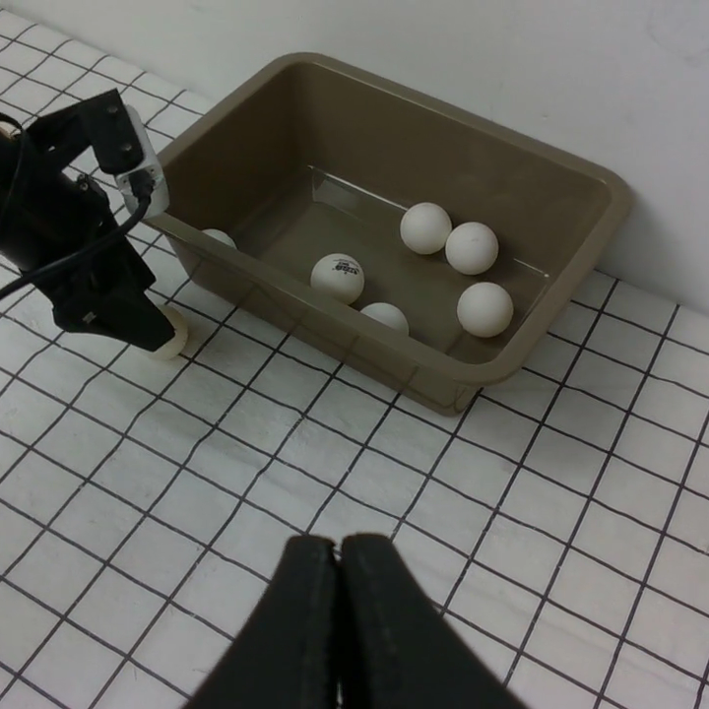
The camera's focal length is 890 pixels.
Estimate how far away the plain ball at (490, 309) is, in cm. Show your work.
True size ≈ 4.0 cm
Edges: (457, 309), (513, 309)
Size in pixels = 513 − 457 = 56 px
Depth = focal length × true size ÷ size in pixels = 890 × 4.0 ÷ 56 = 63.6 cm
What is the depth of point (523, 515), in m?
0.58
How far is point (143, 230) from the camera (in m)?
0.75
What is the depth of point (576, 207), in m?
0.66
